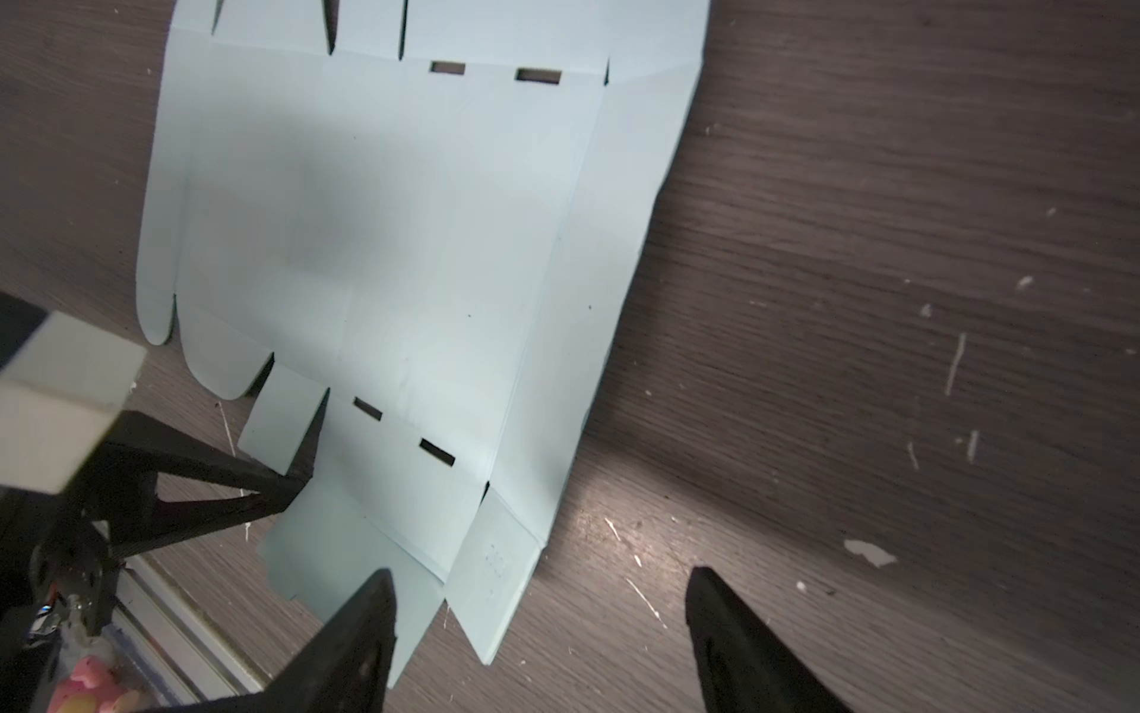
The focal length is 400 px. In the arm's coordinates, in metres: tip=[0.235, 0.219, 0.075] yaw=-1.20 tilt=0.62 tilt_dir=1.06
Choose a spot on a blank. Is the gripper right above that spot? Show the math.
Blank: at (401, 215)
Where the gripper would land: (607, 502)
Gap right in the image ≈ -0.091 m
Gap up in the image ≈ 0.111 m
Image right, in the arm's axes = (cos(yaw), sin(yaw)) = (cos(-1.20), sin(-1.20)) = (0.362, -0.932)
Image up, in the arm's axes = (-sin(yaw), cos(yaw)) = (0.932, 0.362)
Move = gap right · image right + gap up · image up = -0.091 · (0.362, -0.932) + 0.111 · (0.932, 0.362) = (0.071, 0.125) m
Target = tip + move = (0.235, 0.219) + (0.071, 0.125) = (0.306, 0.344) m
Length of the move = √(0.071² + 0.125²) = 0.144 m
Lined up (within 0.02 m)? 0.144 ≥ 0.02, so no
